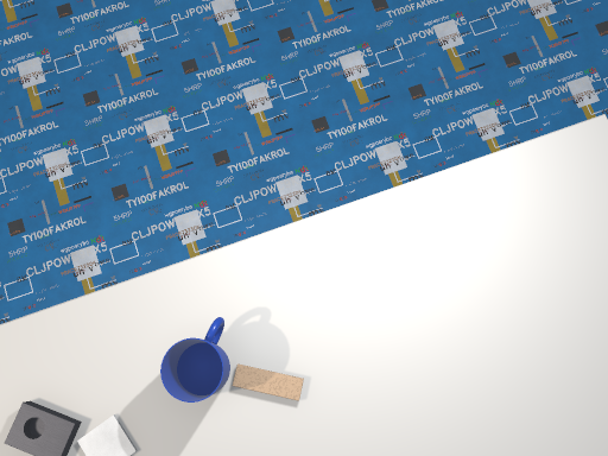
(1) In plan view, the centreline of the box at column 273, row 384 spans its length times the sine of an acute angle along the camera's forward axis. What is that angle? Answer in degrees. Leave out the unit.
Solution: 12
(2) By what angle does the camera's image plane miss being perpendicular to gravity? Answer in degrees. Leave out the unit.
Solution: 12
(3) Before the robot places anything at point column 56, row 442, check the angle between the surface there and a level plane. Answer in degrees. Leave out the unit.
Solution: 0
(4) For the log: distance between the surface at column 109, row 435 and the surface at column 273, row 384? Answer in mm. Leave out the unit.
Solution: 218
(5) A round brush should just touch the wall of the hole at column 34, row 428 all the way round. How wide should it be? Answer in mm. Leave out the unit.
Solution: 27
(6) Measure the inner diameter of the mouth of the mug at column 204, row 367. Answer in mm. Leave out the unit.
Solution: 72
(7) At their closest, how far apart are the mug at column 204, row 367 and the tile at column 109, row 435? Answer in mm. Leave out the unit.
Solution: 91
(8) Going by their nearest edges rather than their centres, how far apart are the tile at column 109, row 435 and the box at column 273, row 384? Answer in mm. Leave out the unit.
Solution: 145
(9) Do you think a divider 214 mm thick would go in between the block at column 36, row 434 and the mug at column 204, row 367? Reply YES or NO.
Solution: NO
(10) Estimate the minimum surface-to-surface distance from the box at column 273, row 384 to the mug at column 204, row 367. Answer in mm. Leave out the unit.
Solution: 8
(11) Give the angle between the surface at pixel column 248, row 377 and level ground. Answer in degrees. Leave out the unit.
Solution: 0
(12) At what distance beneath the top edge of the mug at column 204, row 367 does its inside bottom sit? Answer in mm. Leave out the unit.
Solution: 79
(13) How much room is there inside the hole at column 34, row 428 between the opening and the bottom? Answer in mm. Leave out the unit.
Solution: 17
